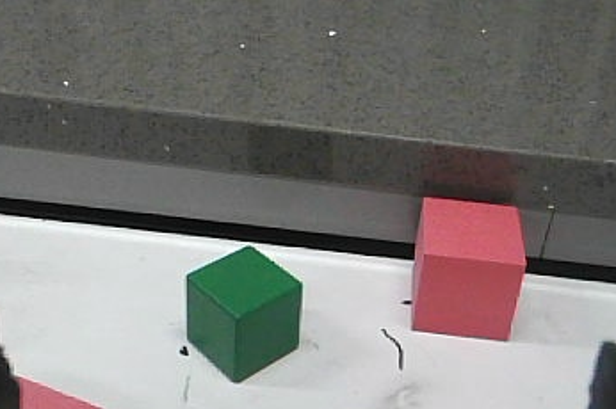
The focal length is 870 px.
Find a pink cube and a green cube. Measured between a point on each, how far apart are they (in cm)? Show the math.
Pink cube: at (470, 242), depth ≈ 51.7 cm
Green cube: at (244, 301), depth ≈ 47.6 cm
Gap across the image ≈ 13.4 cm
Depth gap = 51.7 − 47.6 = 4.1 cm
Distance = √(gap across the image² + depth gap²) = √(13.4² + 4.1²) = 14.0 cm
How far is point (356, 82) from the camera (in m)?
0.61
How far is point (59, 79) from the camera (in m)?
0.58
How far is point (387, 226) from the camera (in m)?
0.59
